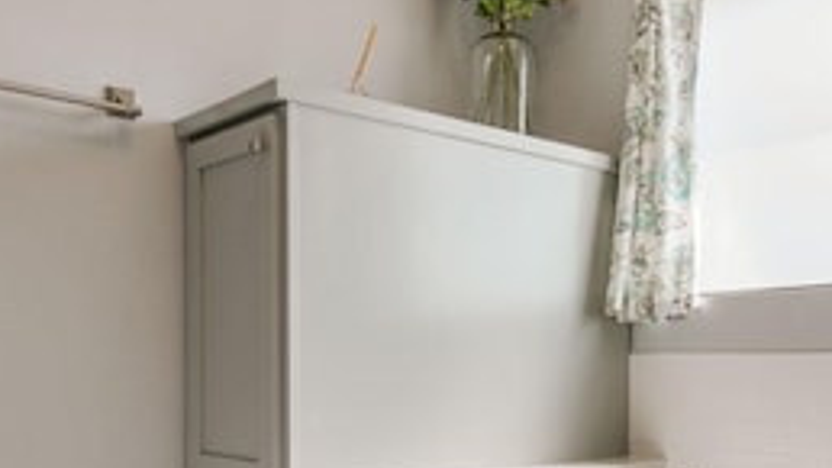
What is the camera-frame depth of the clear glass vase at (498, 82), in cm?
251.2
